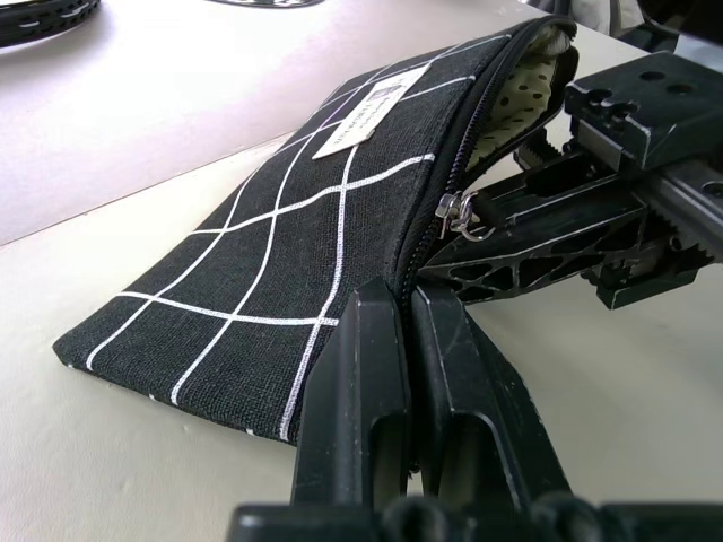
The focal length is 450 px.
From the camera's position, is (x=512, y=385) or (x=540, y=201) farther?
(x=540, y=201)

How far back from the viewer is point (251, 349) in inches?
5.03

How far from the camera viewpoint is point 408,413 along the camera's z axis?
61mm

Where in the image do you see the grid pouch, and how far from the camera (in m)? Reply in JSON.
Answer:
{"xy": [284, 272], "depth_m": 0.140}

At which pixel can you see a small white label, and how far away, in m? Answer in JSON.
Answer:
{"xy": [372, 107], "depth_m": 0.162}

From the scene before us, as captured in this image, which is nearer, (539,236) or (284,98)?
(539,236)

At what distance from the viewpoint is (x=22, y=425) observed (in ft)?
0.462

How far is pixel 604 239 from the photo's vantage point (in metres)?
0.113

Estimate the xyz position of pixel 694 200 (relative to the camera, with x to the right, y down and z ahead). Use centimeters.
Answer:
(7.5, -1.6, 9.9)

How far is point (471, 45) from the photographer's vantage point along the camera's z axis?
0.526ft

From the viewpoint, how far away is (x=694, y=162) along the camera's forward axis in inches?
4.17

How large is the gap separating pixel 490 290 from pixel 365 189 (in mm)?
45

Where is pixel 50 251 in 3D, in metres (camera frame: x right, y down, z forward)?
(-0.132, -0.009, 0.186)

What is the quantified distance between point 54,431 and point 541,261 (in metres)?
0.157

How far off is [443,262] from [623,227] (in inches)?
1.90

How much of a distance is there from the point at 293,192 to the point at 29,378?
110 millimetres

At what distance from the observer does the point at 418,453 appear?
0.067 meters

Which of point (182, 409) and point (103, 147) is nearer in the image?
point (182, 409)

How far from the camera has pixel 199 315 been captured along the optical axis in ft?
0.494
